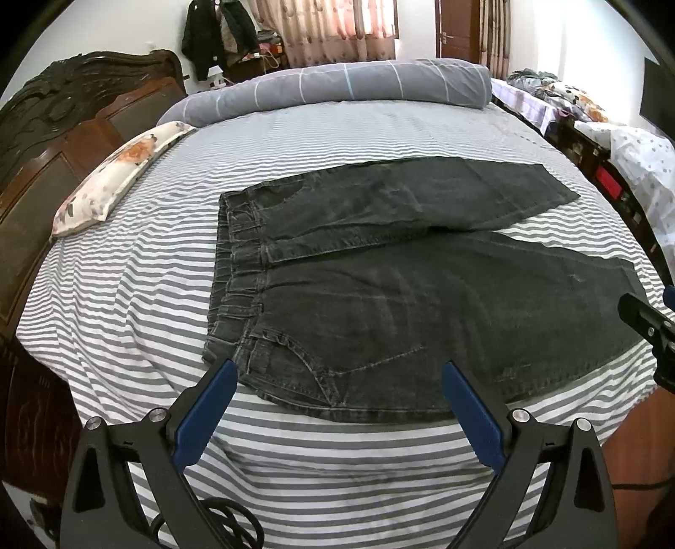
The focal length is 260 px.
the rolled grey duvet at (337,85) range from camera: 79 centimetres
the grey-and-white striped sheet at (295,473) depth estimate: 20 centimetres
